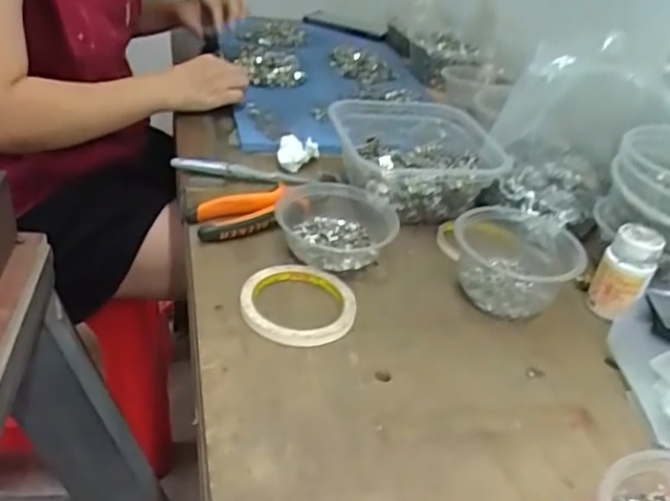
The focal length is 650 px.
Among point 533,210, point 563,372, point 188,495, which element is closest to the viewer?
point 563,372

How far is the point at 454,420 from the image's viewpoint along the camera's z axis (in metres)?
0.484

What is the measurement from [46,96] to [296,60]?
39.5cm

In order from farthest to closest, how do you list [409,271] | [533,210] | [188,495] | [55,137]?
1. [188,495]
2. [55,137]
3. [533,210]
4. [409,271]

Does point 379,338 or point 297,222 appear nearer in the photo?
point 379,338

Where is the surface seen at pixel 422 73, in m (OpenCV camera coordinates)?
(0.137, -0.278, 1.024)

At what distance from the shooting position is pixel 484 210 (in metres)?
0.635

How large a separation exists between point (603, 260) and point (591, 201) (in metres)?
0.127

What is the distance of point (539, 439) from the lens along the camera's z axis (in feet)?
1.562

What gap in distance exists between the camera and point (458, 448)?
18.04 inches

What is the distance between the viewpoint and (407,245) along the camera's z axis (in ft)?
2.139

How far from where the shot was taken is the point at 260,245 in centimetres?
61.8

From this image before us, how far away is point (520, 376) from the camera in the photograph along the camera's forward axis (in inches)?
20.85

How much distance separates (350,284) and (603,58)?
14.20 inches

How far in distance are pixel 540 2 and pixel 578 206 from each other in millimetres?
710

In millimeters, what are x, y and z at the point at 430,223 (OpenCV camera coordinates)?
(102, -29, 700)

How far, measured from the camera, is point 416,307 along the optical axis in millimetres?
584

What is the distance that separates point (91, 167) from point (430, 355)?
25.49 inches

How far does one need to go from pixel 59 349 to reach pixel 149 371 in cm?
45.8

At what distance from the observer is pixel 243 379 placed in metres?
0.488

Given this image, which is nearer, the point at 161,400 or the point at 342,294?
the point at 342,294

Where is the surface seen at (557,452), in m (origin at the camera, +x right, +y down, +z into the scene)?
(0.160, 0.145, 0.469)
